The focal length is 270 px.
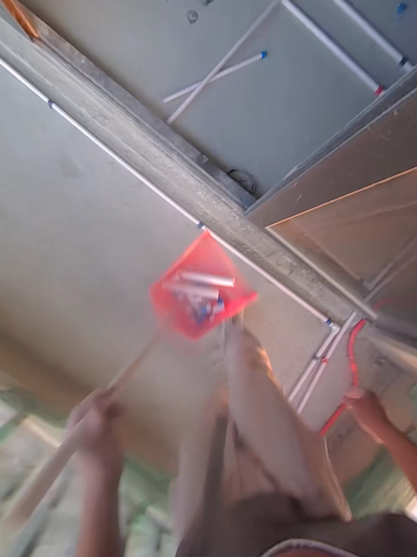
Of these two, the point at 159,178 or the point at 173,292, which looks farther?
the point at 159,178

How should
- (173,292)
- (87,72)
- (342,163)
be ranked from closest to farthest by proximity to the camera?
(342,163), (173,292), (87,72)

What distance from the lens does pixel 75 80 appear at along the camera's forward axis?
115.7cm

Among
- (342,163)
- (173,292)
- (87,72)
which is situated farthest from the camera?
(87,72)

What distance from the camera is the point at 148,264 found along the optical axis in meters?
1.298

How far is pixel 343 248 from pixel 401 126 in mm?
1169

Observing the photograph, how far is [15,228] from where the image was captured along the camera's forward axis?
1290mm

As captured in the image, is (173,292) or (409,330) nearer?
(173,292)

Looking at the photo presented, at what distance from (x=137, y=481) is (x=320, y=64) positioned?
193.1 centimetres

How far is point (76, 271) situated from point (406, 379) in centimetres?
160.5

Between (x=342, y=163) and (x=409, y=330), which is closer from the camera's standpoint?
(x=342, y=163)

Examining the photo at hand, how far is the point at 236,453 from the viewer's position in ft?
1.962

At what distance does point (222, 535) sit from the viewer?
0.477 meters

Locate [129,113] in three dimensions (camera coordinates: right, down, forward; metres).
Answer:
(-0.336, -0.699, 1.161)

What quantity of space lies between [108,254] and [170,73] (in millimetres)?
851

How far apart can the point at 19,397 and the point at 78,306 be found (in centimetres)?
42.4

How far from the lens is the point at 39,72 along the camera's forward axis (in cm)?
119.3

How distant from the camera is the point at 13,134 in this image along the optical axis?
4.174 feet

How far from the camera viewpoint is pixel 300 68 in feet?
3.943

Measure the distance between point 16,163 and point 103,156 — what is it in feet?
1.335

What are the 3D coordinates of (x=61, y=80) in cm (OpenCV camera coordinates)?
(-63.2, -84.8, 117.7)

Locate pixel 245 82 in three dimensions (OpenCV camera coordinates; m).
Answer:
(0.170, -0.904, 1.264)

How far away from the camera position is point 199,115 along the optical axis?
1.266m
